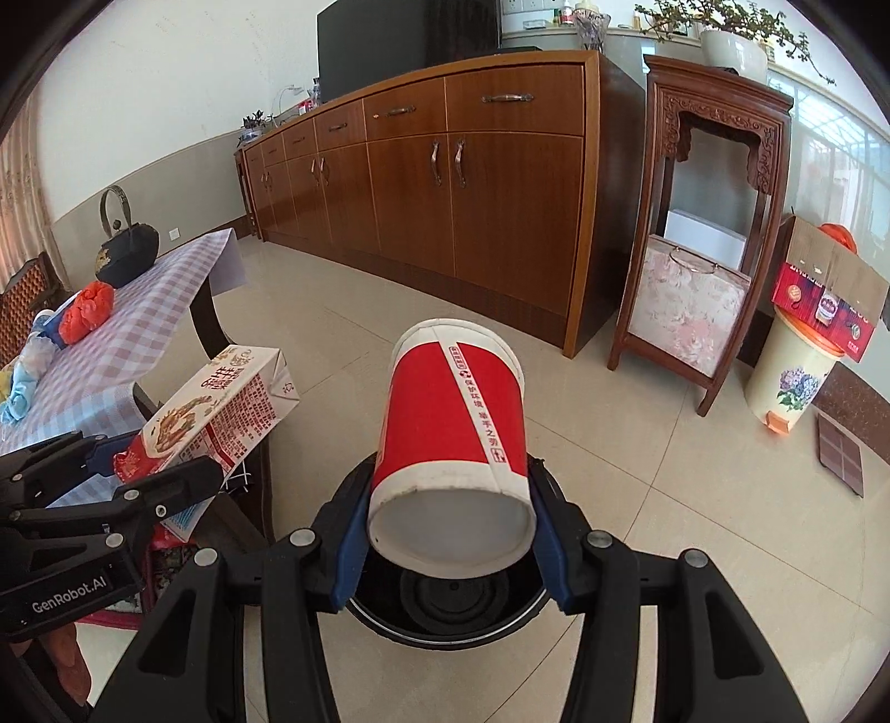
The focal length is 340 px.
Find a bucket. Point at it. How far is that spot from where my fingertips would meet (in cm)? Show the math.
Where the fingertips would meet: at (452, 477), depth ~ 12.9 cm
Bucket: at (449, 513), depth ~ 8.5 cm
Ahead = object depth - fingertip depth = 8.5 - 12.9 = -4.4 cm
Right of the fingertips ~ -0.1 cm
Down from the fingertips ~ -0.2 cm
Total distance = sqrt(ahead**2 + right**2 + down**2) = sqrt((-4.4)**2 + (-0.1)**2 + (-0.2)**2) = 4.4 cm
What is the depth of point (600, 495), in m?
0.569
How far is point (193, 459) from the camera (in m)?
0.110
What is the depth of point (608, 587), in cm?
5.7
